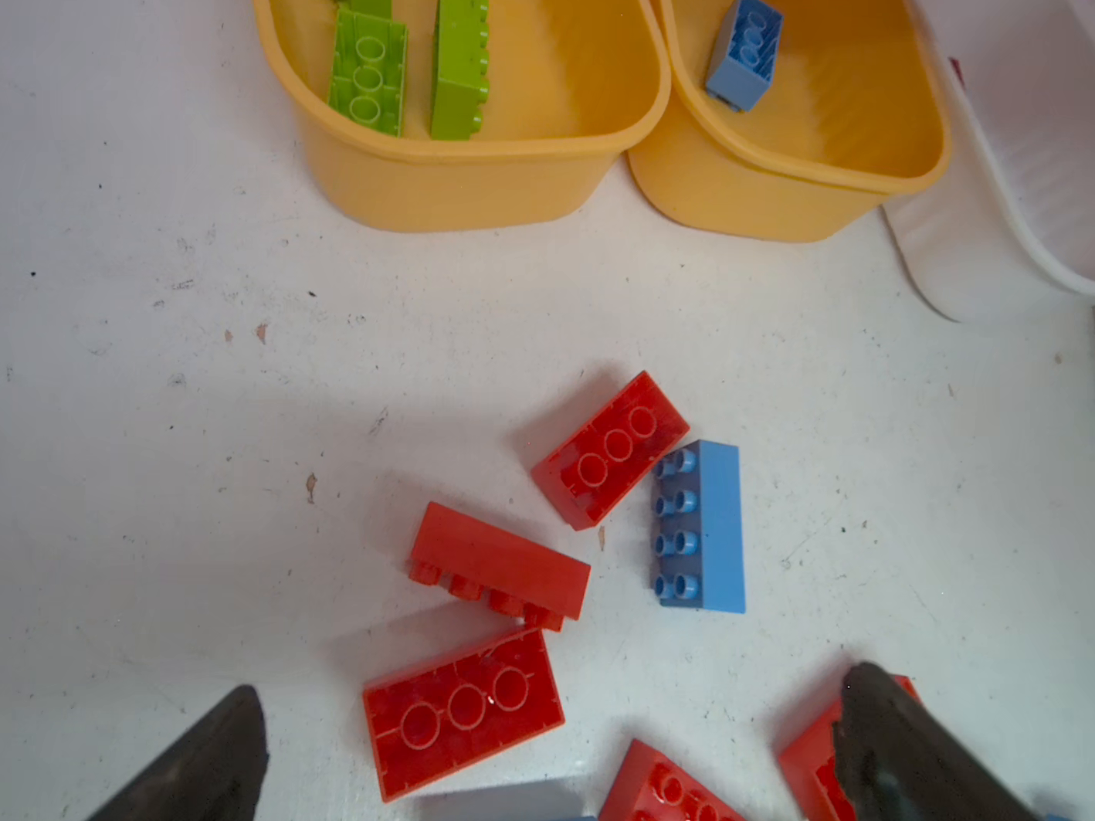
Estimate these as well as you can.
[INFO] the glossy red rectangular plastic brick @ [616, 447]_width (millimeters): 31
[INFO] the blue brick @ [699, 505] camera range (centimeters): 21
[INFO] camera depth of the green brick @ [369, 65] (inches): 9
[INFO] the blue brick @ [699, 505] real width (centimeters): 3
